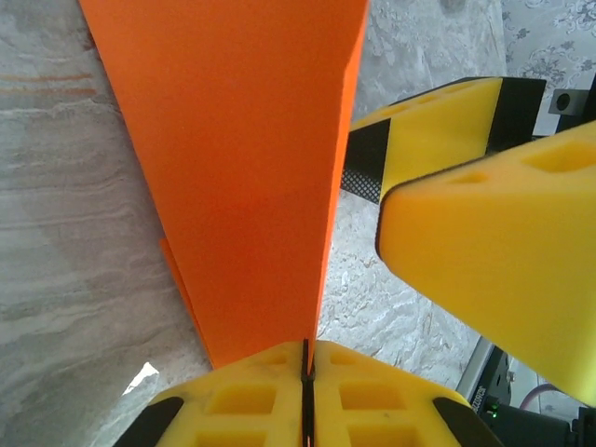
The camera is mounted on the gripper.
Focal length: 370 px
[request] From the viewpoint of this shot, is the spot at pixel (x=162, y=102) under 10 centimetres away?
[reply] Yes
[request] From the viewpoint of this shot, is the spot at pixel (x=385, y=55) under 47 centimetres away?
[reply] Yes
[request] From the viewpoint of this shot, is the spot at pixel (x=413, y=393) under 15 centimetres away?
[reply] Yes
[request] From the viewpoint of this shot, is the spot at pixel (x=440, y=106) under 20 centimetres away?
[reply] Yes
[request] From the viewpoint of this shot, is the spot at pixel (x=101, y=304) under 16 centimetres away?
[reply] Yes
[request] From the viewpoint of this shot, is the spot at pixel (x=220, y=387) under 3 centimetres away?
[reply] No
